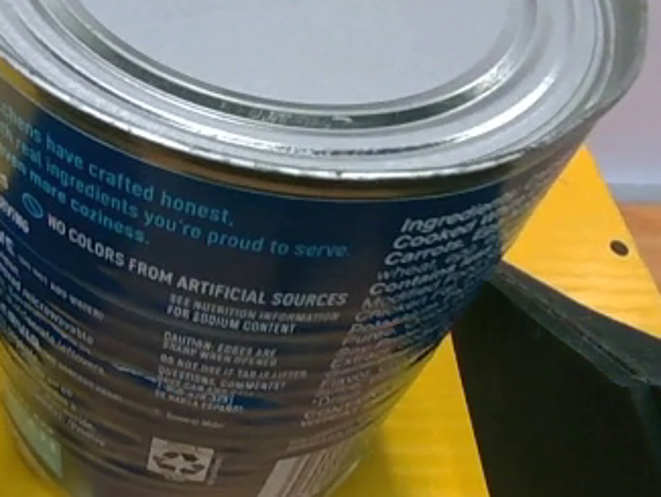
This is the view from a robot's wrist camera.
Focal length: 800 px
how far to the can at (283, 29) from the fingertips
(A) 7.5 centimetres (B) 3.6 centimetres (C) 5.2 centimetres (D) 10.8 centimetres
A
